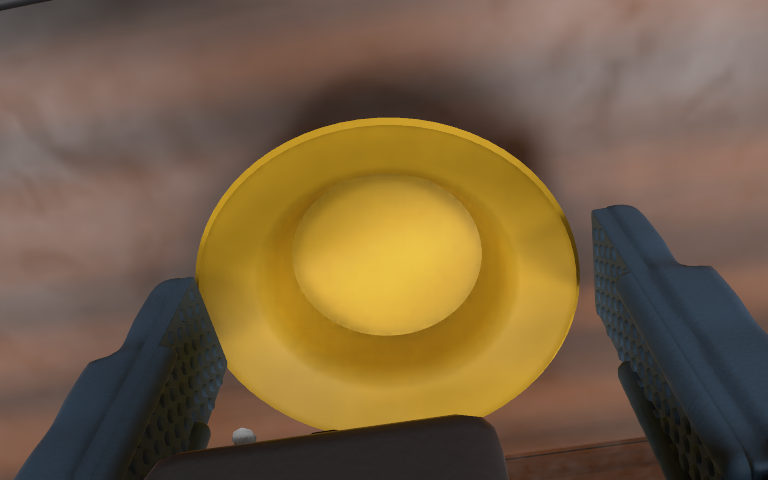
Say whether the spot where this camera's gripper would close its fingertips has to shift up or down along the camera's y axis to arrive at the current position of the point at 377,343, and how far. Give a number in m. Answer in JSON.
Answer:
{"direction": "down", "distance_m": 0.019}

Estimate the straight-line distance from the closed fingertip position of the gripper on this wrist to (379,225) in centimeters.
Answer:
2.9

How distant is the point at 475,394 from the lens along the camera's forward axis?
18.8cm

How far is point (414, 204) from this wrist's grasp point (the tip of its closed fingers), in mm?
31

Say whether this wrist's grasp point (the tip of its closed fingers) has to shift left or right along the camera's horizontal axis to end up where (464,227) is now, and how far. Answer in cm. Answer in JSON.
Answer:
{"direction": "right", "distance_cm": 2.0}

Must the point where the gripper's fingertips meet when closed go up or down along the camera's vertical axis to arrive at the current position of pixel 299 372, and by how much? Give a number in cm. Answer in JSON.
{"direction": "down", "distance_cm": 2.6}

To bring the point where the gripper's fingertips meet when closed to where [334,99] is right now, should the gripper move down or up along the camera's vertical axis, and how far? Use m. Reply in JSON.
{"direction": "up", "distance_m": 0.050}

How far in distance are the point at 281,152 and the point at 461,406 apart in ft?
0.306

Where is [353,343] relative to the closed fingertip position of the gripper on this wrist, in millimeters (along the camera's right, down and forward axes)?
(-13, 19, 39)

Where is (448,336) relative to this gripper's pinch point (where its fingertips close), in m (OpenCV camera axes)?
(0.016, 0.016, 0.036)

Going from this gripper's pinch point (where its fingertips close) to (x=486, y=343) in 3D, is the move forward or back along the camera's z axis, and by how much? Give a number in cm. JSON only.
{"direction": "forward", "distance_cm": 2.6}

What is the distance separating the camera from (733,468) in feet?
0.272

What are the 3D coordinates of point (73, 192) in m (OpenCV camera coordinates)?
(-0.088, -0.013, 0.181)

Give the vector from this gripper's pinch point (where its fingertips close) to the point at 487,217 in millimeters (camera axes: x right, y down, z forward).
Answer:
(24, -18, 9)

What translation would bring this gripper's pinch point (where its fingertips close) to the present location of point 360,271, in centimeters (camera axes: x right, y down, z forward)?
(-1.0, -0.3, 3.1)

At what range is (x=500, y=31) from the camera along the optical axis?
0.526ft

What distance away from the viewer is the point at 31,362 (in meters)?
0.211

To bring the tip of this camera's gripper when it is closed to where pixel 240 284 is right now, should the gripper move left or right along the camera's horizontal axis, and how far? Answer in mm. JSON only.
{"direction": "left", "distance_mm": 41}

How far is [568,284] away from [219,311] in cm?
9.2

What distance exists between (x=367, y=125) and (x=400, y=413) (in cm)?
9.1
